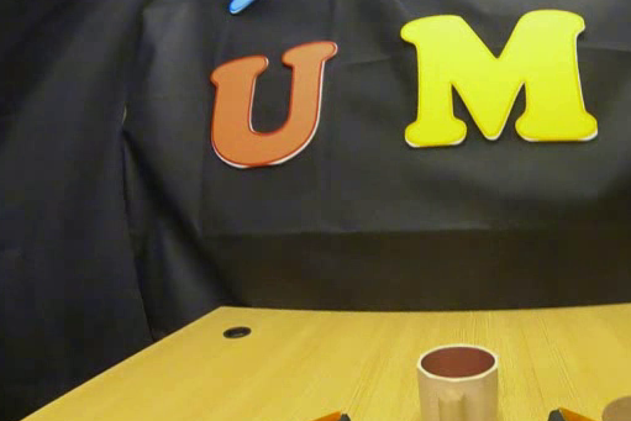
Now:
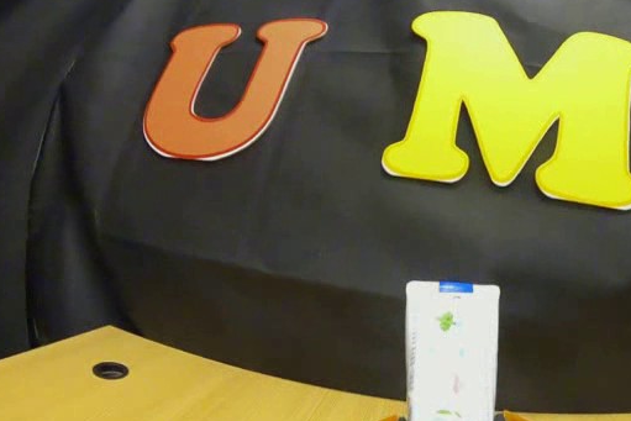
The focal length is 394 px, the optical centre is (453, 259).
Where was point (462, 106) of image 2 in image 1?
[452, 88]
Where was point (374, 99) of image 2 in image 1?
[388, 94]
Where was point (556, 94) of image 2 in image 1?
[518, 65]
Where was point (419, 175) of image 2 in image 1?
[433, 143]
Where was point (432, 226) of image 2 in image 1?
[453, 177]
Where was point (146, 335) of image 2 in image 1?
[252, 304]
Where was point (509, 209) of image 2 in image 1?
[503, 155]
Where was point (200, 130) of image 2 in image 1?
[263, 142]
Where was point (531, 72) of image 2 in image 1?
[496, 52]
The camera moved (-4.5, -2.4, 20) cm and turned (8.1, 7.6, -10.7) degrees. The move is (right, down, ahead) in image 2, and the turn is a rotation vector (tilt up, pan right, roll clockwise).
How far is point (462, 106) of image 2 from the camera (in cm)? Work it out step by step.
In image 1: (452, 88)
Lens distortion: too large to triangulate
Estimated depth ≈ 48.0 cm
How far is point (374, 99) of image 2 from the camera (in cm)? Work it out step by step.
In image 1: (388, 94)
Lens distortion: too large to triangulate
Estimated depth ≈ 48.1 cm
